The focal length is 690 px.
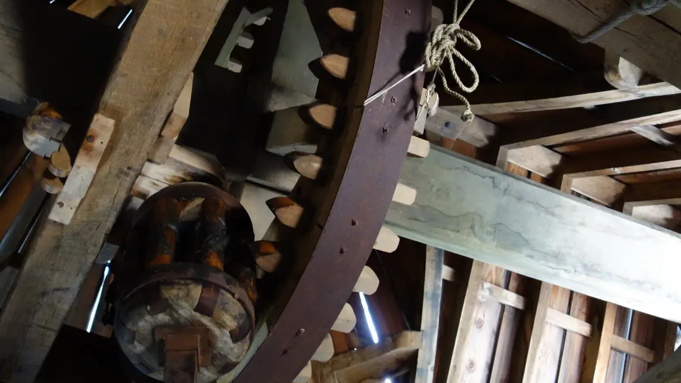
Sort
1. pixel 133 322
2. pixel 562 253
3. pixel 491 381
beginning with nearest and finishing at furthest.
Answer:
pixel 133 322 < pixel 562 253 < pixel 491 381

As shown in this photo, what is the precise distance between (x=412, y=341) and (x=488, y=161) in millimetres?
784

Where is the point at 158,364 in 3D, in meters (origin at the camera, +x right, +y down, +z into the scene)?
(-0.40, 0.38, 1.52)

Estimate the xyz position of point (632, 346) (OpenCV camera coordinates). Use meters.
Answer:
(1.28, 0.68, 3.21)

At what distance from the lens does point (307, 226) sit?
1.56 m

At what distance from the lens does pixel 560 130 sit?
264 cm

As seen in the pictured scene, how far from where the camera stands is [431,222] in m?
2.15

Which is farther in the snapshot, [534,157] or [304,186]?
[534,157]

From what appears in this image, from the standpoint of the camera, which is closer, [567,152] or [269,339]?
[269,339]

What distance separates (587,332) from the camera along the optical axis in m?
3.14

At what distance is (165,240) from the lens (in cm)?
147

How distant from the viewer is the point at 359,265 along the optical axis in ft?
5.04

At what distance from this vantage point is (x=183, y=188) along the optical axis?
5.28ft

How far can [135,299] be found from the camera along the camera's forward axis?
1430 mm

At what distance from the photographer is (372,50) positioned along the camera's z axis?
149 cm

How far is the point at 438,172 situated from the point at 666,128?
0.98 m

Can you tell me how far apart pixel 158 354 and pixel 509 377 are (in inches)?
71.4

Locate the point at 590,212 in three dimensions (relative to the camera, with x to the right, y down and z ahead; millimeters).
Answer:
(826, 66, 2384)

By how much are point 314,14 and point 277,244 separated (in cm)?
59

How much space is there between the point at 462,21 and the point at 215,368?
1.73m

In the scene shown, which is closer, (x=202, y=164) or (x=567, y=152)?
(x=202, y=164)

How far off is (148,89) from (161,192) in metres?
0.33

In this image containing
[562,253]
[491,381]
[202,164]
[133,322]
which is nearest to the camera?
[133,322]
